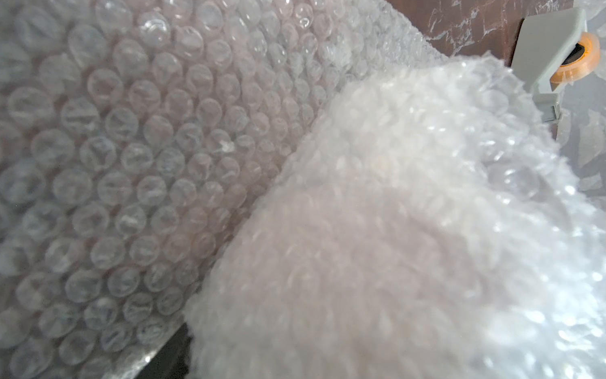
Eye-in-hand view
Q: From the camera's viewpoint, is the point at <240, 62> closer in than the point at <63, 295>?
Options: No | Yes
A: No
Q: Give the depth of the point at <576, 108> relative to the camera.
Options: 53.4 centimetres | 83.8 centimetres
A: 53.4 centimetres
Q: depth from camera for the point at <441, 172>
Options: 0.7 centimetres | 1.5 centimetres | 3.2 centimetres | 6.7 centimetres
A: 6.7 centimetres
Q: The point at <105, 52> and the point at <534, 64>: which of them is farther from the lens?
Options: the point at <534, 64> | the point at <105, 52>
A: the point at <534, 64>
Q: Say the depth of the point at <584, 24>.
Options: 28.4 centimetres | 46.9 centimetres | 17.2 centimetres
A: 28.4 centimetres
